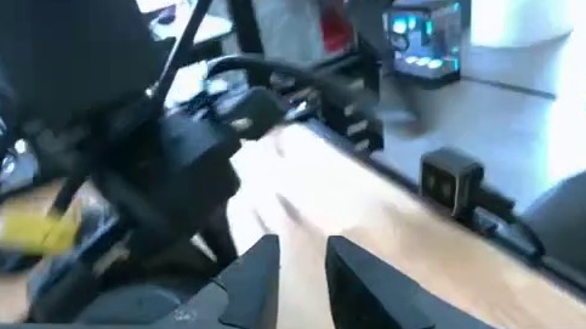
Point (260,180) vs point (485,197), which is nearer the lens?
Point (485,197).
Checking: how far is point (96,46) from my camera right now?
0.143 m.
Give me the depth of point (431,205).
0.376 m.
what is distance of point (223,299) to the camera
0.066 m.
